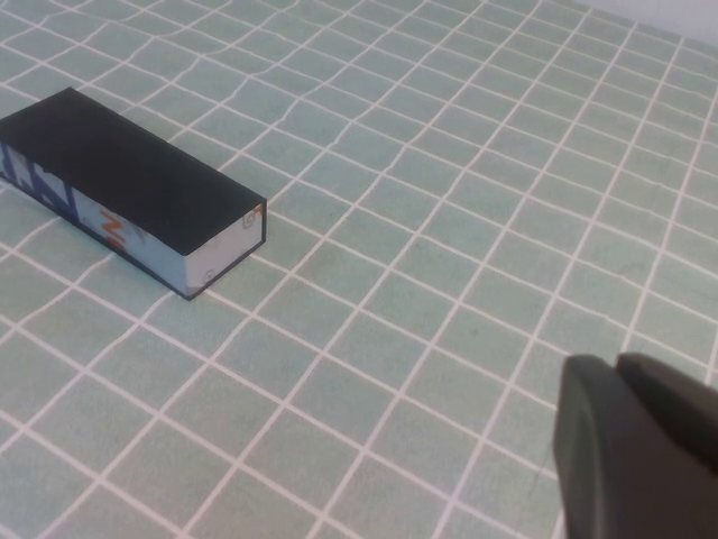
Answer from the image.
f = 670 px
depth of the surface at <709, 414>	92 millimetres
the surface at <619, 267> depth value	443 millimetres
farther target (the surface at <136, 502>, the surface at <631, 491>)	the surface at <136, 502>
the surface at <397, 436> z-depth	340 millimetres
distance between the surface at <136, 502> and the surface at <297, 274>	161 millimetres
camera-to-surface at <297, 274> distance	410 millimetres
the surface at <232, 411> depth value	340 millimetres
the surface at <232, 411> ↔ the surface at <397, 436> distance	84 millimetres
